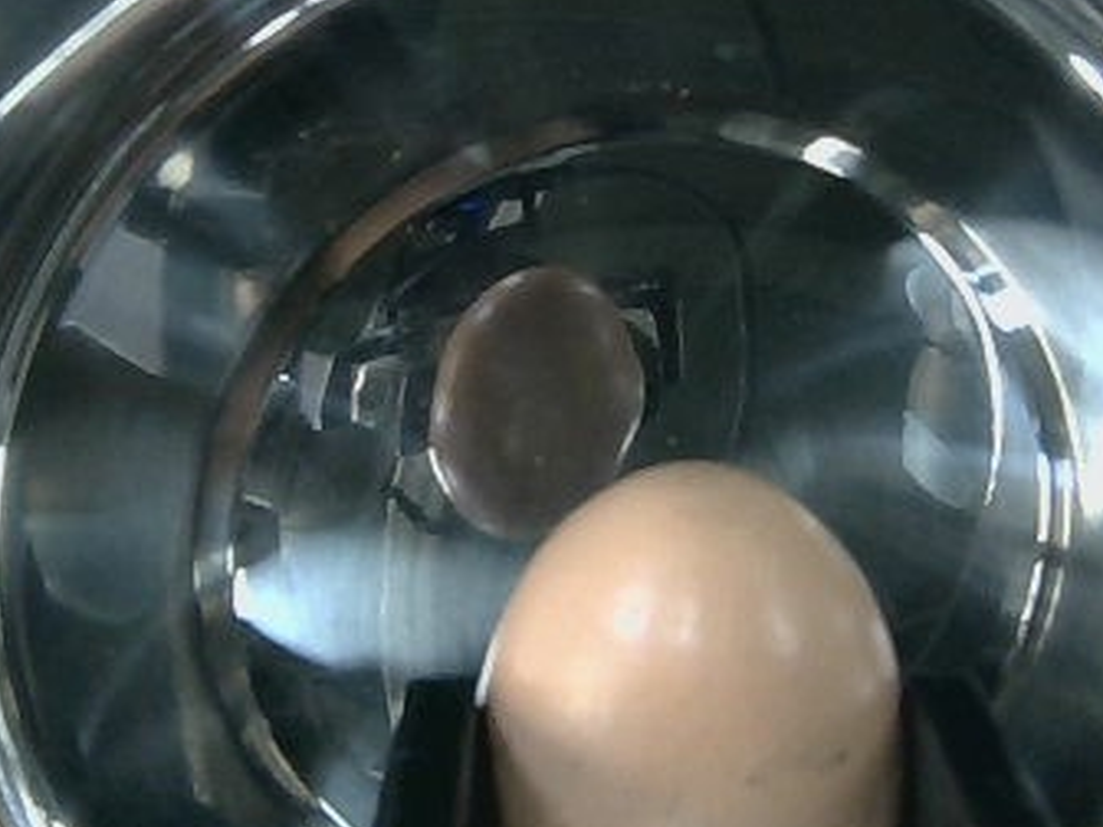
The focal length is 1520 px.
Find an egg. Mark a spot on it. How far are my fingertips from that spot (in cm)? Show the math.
Where the fingertips would meet: pixel (687, 770), depth: about 16.0 cm
Egg: pixel (687, 677), depth: about 13.5 cm
Forward = object depth - fingertip depth = 13.5 - 16.0 = -2.5 cm
Right of the fingertips: about -0.2 cm
Down from the fingertips: about -1.8 cm
Total distance = sqrt(forward^2 + right^2 + down^2) = sqrt((-2.5)^2 + (-0.2)^2 + (-1.8)^2) = 3.1 cm
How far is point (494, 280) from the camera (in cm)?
22.7
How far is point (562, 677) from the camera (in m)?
0.14
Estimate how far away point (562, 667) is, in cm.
13.9
